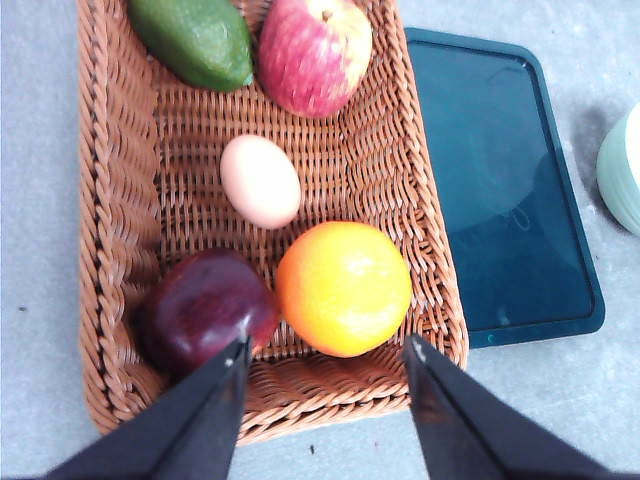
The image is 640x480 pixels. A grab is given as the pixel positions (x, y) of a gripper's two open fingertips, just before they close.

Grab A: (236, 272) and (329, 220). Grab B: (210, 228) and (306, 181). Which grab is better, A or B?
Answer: B

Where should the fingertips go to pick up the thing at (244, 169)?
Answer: [[189, 200], [309, 176]]

